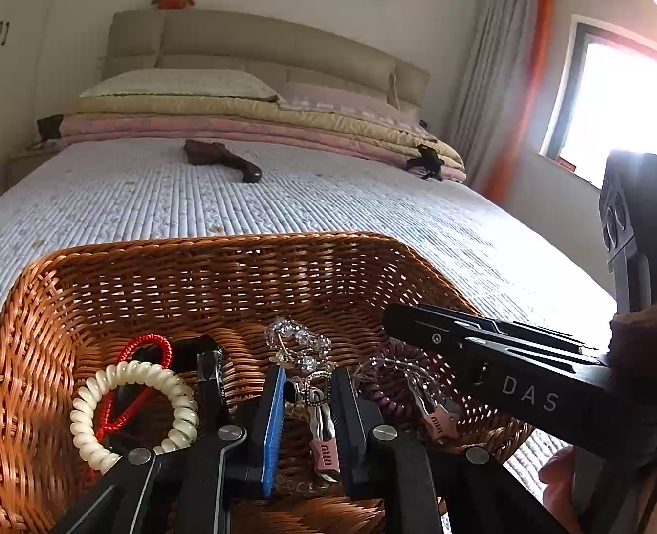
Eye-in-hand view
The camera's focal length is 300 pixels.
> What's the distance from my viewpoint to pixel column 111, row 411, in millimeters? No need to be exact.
95 mm
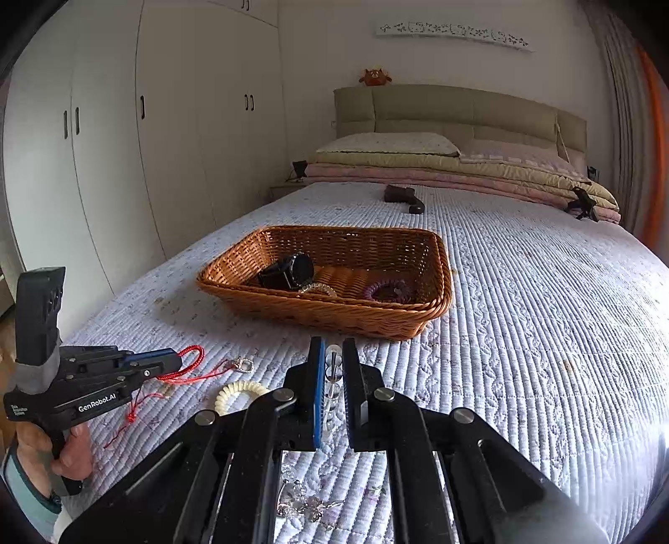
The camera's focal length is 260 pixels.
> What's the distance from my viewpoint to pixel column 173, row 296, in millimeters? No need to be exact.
363 mm
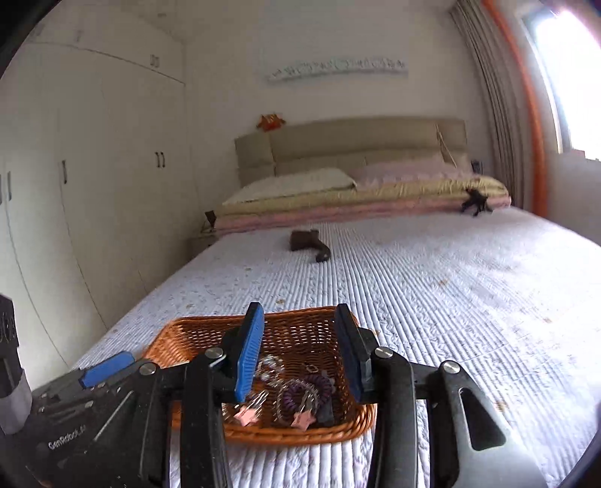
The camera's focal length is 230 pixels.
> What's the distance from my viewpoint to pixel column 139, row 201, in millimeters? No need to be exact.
1240 mm
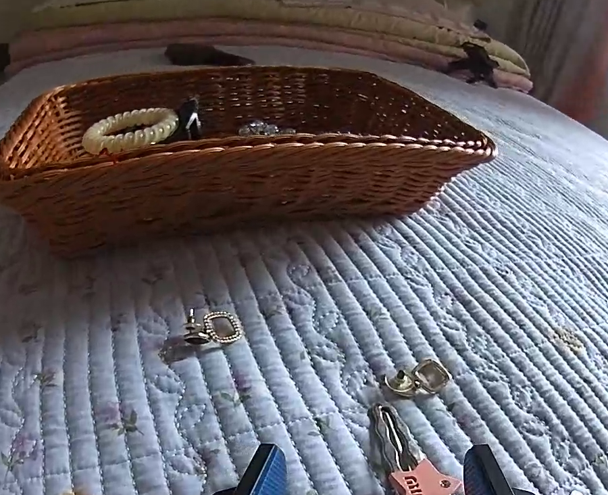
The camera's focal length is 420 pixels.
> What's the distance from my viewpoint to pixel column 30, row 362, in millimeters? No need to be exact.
142 mm
